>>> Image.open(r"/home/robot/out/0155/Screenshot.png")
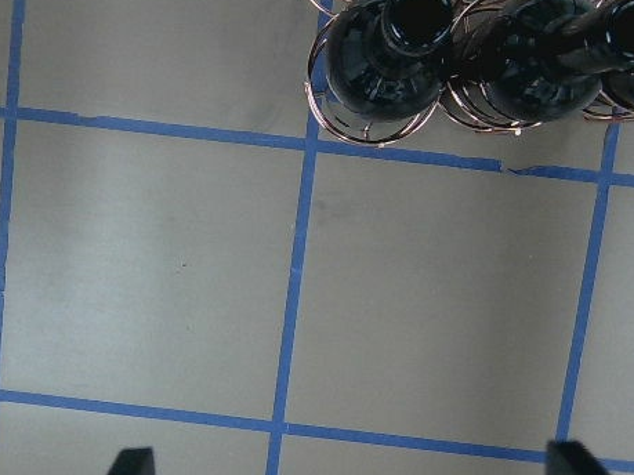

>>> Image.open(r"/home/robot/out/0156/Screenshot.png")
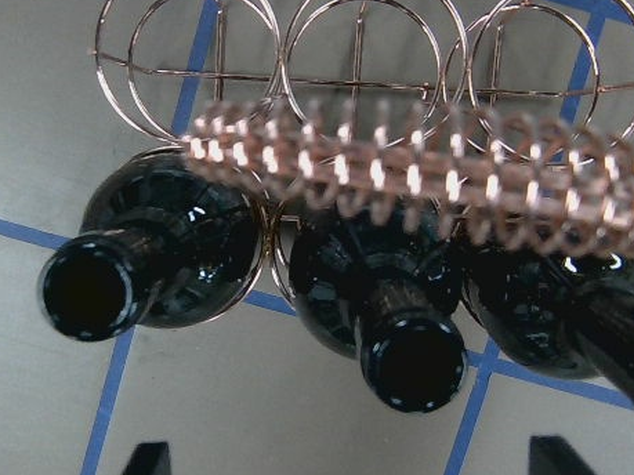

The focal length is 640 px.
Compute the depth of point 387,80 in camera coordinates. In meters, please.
~0.405 meters
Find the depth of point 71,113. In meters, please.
~0.406 meters
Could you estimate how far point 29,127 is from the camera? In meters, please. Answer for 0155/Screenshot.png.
~0.510 meters
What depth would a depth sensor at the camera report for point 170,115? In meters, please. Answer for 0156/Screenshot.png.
~0.407 meters
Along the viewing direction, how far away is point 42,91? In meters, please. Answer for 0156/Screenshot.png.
~0.404 meters
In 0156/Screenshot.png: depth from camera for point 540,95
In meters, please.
~0.407 meters
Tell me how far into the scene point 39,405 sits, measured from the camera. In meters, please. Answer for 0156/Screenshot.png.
~0.432 meters
